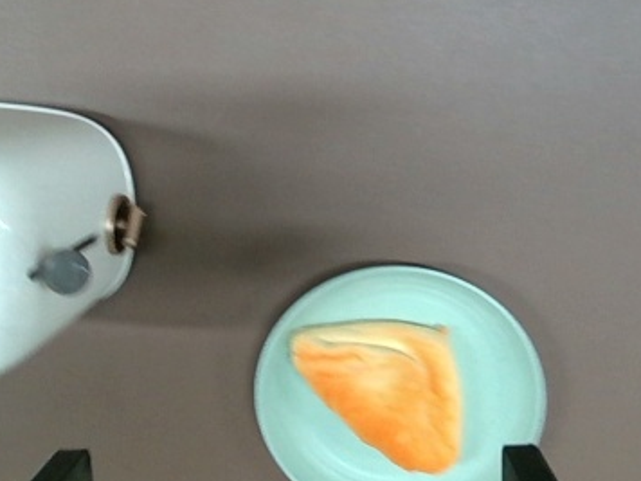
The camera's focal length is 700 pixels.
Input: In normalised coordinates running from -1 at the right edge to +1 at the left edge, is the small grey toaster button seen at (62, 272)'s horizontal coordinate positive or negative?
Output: positive
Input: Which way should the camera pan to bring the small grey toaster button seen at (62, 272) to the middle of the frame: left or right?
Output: left
